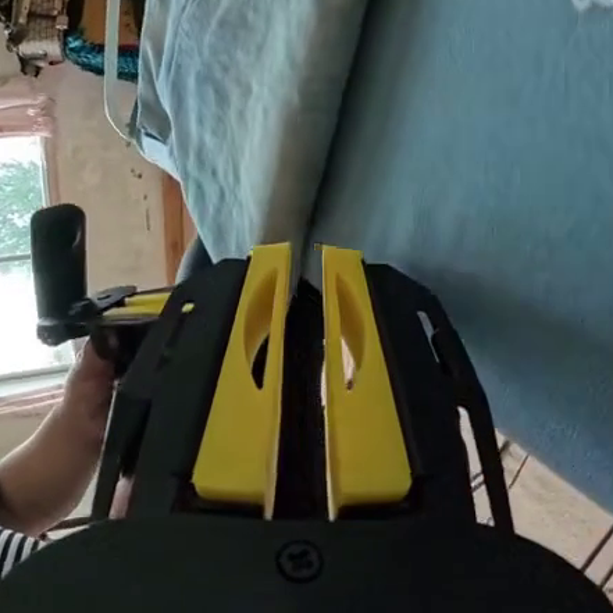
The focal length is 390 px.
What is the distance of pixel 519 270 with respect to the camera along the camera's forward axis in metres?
0.126

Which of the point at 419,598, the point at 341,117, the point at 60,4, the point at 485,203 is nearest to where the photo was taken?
the point at 419,598

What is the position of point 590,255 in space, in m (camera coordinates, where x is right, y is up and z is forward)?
(0.088, 0.014, 0.101)

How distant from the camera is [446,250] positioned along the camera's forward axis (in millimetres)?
154

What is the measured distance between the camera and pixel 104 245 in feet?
11.252

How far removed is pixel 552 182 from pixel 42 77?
369.8 centimetres

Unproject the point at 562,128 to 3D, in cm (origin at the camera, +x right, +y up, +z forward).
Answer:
(8.3, 5.5, 10.1)

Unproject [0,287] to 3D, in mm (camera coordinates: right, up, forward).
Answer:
(-3180, 120, 3326)

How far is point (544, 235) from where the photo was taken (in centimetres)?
11.5

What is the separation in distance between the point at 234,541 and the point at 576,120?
138mm

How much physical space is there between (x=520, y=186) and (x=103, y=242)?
390.1cm

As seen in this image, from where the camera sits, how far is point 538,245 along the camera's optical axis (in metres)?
0.118

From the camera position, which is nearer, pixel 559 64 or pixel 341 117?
pixel 559 64

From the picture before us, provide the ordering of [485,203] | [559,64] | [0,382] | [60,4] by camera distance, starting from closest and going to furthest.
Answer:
1. [559,64]
2. [485,203]
3. [60,4]
4. [0,382]

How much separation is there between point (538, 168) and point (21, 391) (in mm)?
5062

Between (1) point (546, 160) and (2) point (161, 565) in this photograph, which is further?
(1) point (546, 160)

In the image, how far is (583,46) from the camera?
8.5cm

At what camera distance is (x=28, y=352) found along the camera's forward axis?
12.511ft

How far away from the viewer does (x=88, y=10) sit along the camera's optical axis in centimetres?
177.3

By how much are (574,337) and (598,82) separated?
81 mm

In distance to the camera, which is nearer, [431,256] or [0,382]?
[431,256]

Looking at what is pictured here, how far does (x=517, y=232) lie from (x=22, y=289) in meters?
4.525

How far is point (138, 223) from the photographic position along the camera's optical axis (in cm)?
349.3
